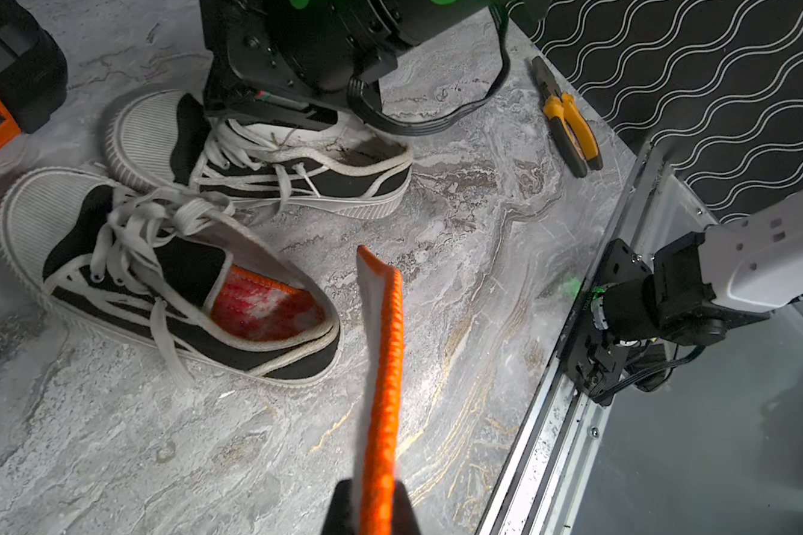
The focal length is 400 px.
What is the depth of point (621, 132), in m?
0.64
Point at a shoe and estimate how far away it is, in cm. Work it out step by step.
Location: (201, 294)
Edges: (13, 186), (333, 360)
Size in pixels = sqrt((333 - 13)^2 + (360 - 186)^2) = 364 px
Actual size: about 24.5 cm
Depth = focal length * actual size / size in pixels = 400 * 24.5 / 364 = 26.9 cm
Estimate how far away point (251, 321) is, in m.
0.29
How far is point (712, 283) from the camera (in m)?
0.34
